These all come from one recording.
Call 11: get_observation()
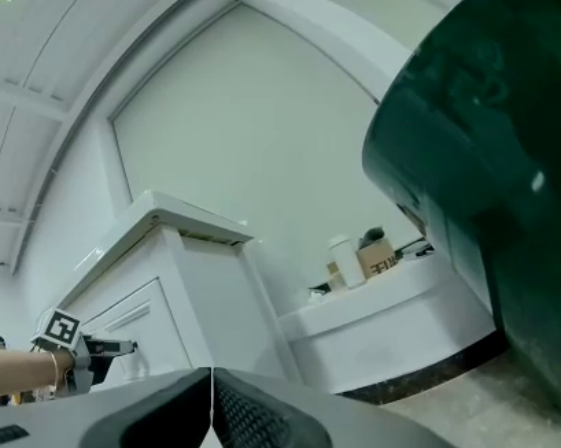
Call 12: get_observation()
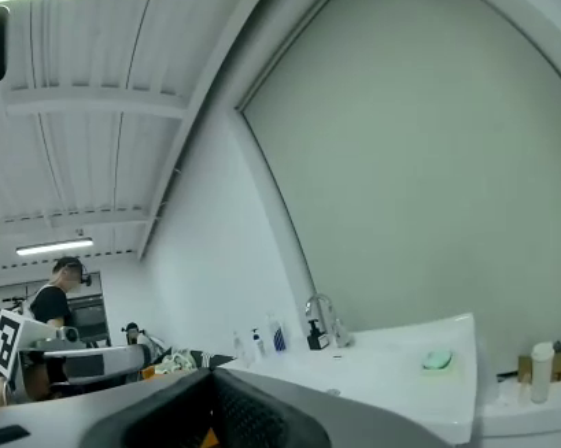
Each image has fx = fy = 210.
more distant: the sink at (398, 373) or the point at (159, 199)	The point at (159, 199).
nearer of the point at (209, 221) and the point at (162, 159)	The point at (209, 221).
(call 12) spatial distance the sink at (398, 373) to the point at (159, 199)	2.85 m.
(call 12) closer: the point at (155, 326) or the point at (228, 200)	The point at (228, 200).
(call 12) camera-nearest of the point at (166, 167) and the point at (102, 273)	The point at (166, 167).
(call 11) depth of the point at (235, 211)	1.04 m.
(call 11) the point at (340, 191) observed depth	0.94 m.
